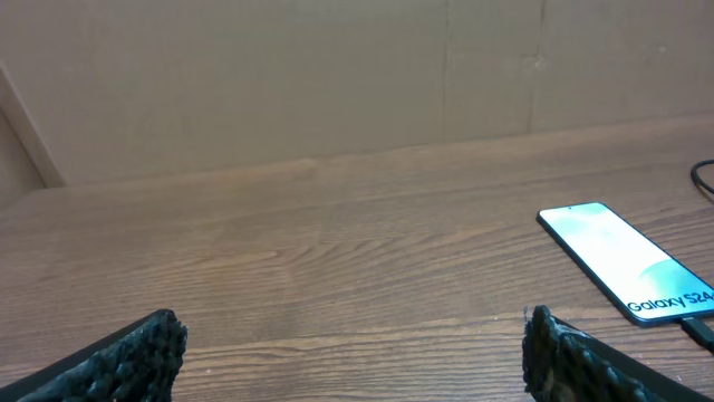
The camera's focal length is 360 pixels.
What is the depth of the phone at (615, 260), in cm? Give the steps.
Actual span ~ 15.6 cm
Endpoints: (548, 209), (688, 316)
Span in pixels = sqrt((688 - 548)**2 + (316 - 209)**2) = 176 px
Depth = focal length * actual span / span in pixels = 360 * 15.6 / 176 = 31.9 cm
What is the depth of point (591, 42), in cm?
55.6
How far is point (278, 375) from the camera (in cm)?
27.2
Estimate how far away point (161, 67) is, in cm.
55.8
